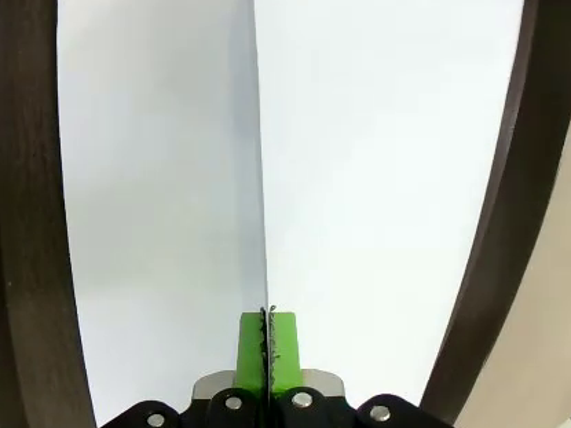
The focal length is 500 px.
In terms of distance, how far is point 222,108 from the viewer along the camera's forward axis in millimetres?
174

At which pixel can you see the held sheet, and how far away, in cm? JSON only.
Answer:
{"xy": [387, 141], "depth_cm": 21.8}

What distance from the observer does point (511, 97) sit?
248 mm

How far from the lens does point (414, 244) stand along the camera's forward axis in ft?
0.842

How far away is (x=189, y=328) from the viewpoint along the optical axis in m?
0.211

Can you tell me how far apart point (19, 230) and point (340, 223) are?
135 millimetres

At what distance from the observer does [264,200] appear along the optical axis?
0.641ft

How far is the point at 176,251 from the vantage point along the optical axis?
0.630 ft

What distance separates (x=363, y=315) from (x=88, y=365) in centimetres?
14.2

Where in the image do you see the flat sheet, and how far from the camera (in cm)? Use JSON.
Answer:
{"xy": [153, 156], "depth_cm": 17.1}

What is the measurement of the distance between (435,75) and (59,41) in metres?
0.160

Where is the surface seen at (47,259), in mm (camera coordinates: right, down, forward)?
(-87, 18, 168)

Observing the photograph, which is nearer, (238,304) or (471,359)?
(238,304)

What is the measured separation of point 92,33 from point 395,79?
0.126 metres

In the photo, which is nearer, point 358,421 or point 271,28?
point 358,421

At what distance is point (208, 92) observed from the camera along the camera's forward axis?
168 mm

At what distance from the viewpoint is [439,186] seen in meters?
0.248

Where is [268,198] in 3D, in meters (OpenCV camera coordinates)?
(-0.006, -0.006, 0.198)

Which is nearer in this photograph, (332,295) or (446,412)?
(332,295)
